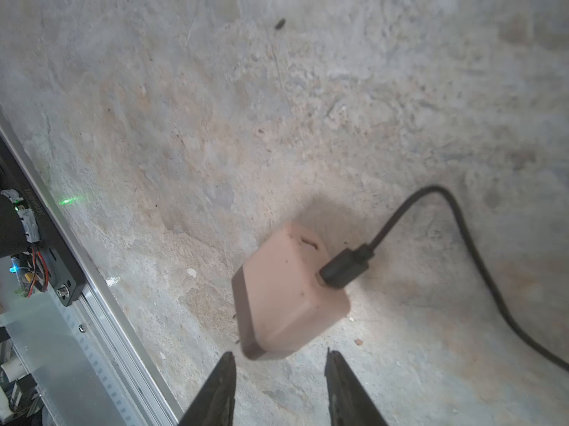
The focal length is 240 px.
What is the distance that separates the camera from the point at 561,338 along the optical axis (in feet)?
0.278

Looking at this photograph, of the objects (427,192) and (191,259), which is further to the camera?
(191,259)

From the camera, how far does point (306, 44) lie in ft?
0.341

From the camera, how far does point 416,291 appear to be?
104 mm

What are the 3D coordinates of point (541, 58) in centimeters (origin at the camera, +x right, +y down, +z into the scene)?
(7.5, -4.2, 7.5)

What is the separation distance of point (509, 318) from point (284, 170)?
0.107m

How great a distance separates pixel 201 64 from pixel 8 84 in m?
0.258

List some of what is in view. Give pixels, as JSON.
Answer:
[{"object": "pinkish-brown adapter", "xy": [289, 294]}]

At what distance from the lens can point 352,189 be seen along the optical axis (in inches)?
4.23

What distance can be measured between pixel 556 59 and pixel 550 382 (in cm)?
10.4

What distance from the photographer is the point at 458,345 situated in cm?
10.1

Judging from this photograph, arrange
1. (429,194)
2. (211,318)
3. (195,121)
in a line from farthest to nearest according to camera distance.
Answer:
1. (211,318)
2. (195,121)
3. (429,194)

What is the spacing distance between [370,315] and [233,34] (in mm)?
143

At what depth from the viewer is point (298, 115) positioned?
11.2cm

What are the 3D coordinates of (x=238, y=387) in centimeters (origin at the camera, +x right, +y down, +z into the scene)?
(-3.5, 12.5, 17.7)

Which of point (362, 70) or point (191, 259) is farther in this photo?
point (191, 259)

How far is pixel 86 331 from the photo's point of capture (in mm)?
289

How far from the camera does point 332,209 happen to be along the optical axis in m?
0.114
